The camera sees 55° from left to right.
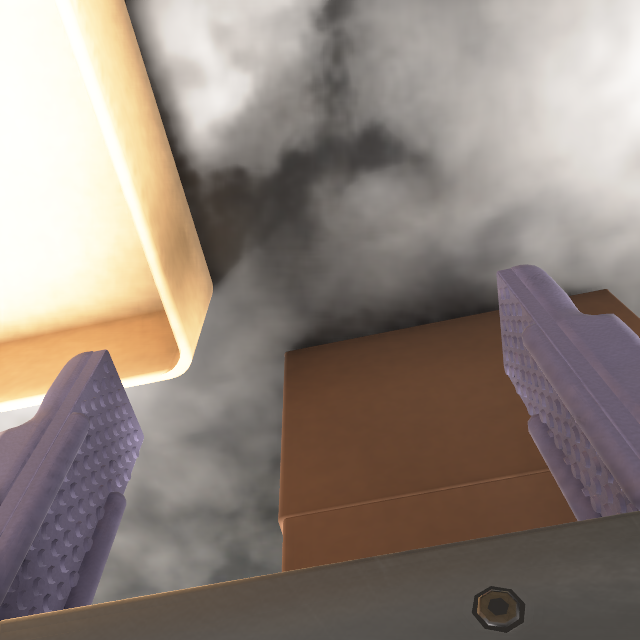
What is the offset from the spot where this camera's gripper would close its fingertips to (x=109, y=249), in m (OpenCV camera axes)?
(-0.079, -0.037, 0.085)

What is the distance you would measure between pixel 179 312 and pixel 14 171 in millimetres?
91

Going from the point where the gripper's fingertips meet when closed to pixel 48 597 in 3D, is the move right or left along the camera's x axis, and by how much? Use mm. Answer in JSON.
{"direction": "left", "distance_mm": 44}

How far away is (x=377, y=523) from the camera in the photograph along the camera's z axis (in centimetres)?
16.6

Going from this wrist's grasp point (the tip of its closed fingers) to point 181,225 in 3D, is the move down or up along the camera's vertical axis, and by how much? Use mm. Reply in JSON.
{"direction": "up", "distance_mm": 43}

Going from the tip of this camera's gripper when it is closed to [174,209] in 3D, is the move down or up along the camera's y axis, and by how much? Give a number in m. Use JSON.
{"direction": "up", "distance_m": 0.048}

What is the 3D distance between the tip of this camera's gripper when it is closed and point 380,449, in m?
0.057

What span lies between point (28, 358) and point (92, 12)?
0.416 ft

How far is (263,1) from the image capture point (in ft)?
0.675

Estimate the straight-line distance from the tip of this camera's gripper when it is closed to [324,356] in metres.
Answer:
0.102

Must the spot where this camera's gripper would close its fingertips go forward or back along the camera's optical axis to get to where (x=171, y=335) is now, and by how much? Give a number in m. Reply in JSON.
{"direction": "forward", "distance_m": 0.069}

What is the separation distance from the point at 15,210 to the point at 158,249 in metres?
0.083

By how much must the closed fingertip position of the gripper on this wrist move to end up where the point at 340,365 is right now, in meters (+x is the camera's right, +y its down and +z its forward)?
(0.011, 0.009, 0.093)

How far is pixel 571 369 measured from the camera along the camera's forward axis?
0.341 ft

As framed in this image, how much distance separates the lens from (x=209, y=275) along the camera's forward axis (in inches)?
9.57

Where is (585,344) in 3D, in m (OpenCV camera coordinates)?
(0.047, 0.004, 0.108)

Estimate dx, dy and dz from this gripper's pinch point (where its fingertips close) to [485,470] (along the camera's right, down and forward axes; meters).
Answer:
(0.051, 0.034, 0.025)

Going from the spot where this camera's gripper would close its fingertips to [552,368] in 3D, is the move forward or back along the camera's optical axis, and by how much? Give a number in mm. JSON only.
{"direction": "back", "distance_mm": 46}

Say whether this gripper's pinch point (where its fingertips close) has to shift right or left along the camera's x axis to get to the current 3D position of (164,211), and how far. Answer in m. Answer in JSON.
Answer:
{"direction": "left", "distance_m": 0.048}

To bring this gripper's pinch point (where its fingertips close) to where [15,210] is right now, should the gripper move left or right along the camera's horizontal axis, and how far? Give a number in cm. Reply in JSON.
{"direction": "left", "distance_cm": 11.2}
